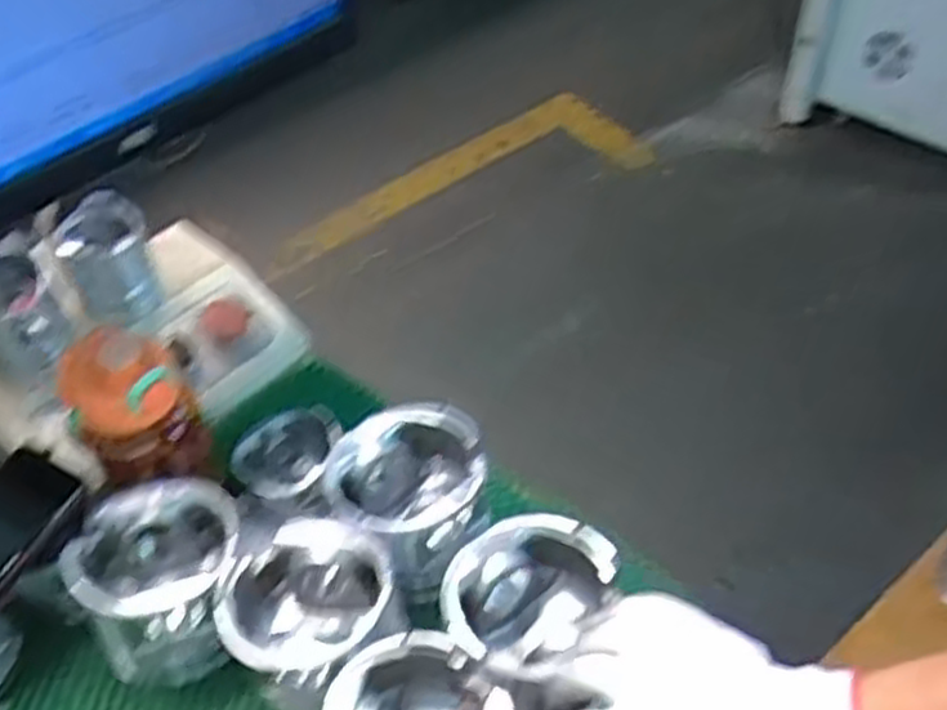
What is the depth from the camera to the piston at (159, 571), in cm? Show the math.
Edge pixels: (148, 483), (148, 688)
Actual span parallel to the image plane ≈ 14.5 cm
Span in pixels = 688 − 483 = 205 px
Focal length ≈ 980 px
Distance = focal length × actual span ÷ span in pixels = 980 × 14.5 ÷ 205 = 69.3 cm
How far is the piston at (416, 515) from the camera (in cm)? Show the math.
Edge pixels: (412, 404), (412, 605)
Actual span parallel to the image plane ≈ 14.6 cm
Span in pixels = 605 − 404 = 201 px
Distance = focal length × actual span ÷ span in pixels = 980 × 14.6 ÷ 201 = 71.2 cm
